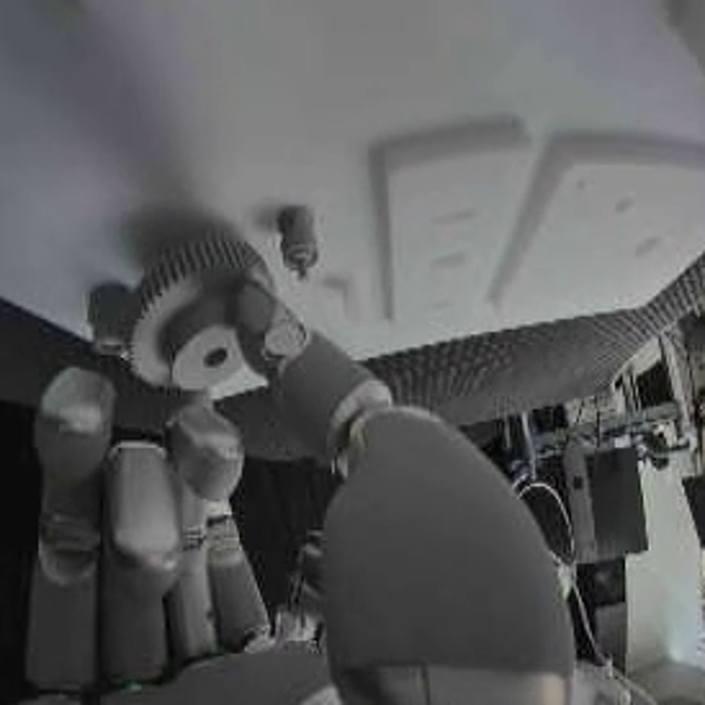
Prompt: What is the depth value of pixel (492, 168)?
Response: Around 11.4 centimeters.

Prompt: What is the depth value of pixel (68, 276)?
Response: Around 11.2 centimeters.

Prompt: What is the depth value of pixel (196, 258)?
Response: Around 11.1 centimeters.

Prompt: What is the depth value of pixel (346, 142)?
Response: Around 10.4 centimeters.

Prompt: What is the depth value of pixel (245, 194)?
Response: Around 11.2 centimeters.

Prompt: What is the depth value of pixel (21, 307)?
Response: Around 11.8 centimeters.

